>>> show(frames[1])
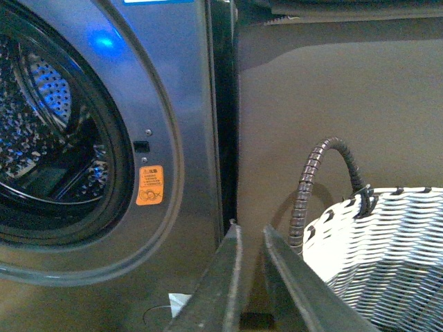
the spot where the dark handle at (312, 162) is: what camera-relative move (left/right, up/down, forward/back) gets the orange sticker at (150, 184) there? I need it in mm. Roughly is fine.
162 mm right, then 25 mm up, then 138 mm back
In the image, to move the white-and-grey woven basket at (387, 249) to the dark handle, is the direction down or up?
up
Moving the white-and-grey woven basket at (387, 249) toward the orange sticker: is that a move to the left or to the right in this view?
left
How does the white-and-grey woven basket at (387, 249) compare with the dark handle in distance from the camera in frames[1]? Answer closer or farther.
farther
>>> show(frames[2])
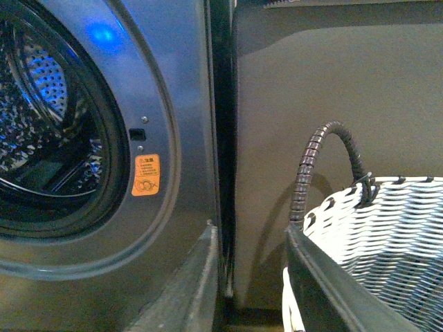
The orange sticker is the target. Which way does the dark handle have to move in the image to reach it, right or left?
left
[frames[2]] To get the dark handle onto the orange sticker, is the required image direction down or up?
down
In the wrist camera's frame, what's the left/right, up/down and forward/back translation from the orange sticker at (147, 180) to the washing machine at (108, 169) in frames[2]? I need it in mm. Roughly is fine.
51 mm left, then 13 mm up, then 2 mm forward
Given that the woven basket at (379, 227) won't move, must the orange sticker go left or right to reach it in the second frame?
right
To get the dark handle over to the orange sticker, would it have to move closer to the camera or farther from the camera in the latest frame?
farther
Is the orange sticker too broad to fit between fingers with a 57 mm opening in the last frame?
no
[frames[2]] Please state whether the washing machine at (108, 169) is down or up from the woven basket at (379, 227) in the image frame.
up
